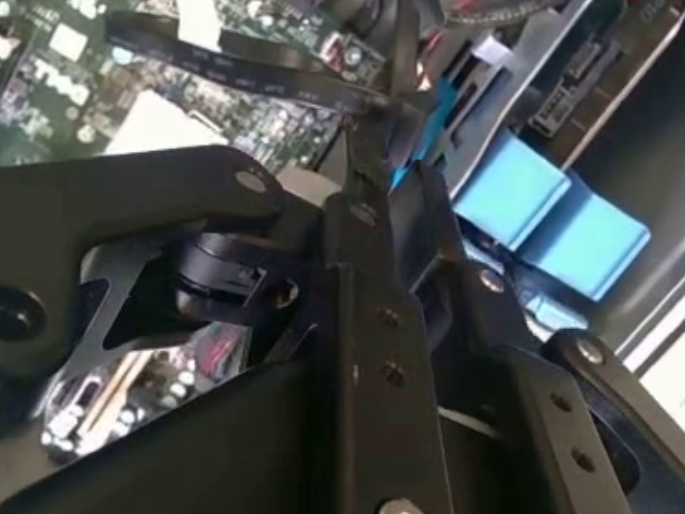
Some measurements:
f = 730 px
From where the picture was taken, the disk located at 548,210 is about 0.200 m away.
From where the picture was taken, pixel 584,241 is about 0.205 m away.
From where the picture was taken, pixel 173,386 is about 0.377 m away.
